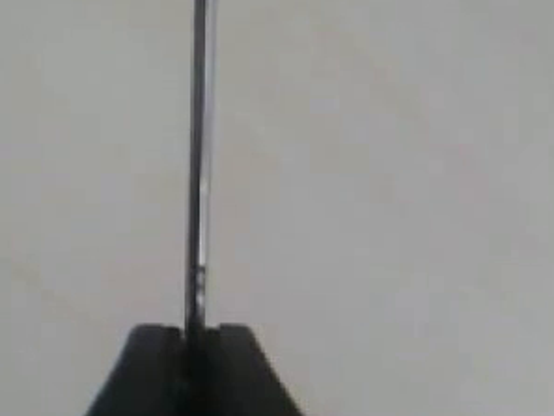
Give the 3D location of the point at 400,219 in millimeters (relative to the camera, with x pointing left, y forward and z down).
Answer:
(-32, 246, 3)

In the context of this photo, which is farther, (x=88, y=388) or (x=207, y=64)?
(x=88, y=388)

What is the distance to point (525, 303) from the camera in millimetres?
255

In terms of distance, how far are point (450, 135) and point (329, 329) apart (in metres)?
0.061

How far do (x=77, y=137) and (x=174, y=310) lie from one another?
0.176 ft

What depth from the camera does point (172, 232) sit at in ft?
0.794

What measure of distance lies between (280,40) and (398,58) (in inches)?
1.19

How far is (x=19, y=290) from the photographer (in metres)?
0.243

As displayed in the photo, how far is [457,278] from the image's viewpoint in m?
0.252

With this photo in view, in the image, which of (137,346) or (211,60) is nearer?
(137,346)

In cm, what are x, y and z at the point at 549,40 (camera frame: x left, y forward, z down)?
(-6.8, 23.7, -4.2)

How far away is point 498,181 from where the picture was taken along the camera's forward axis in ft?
0.805

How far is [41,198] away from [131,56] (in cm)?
4.4

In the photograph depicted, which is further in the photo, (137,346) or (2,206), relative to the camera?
(2,206)

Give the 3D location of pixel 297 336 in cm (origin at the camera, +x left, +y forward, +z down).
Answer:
(-0.5, 25.2, 3.4)

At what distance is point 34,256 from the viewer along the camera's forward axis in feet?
0.790

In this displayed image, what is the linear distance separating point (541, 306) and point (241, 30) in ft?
0.356

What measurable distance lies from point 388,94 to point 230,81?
1.60 inches

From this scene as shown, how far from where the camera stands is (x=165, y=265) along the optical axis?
0.244 meters

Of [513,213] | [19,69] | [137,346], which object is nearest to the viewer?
[137,346]

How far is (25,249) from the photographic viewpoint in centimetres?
24.0

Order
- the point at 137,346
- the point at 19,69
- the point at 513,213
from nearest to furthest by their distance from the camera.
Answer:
1. the point at 137,346
2. the point at 19,69
3. the point at 513,213

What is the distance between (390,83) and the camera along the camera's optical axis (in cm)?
23.6
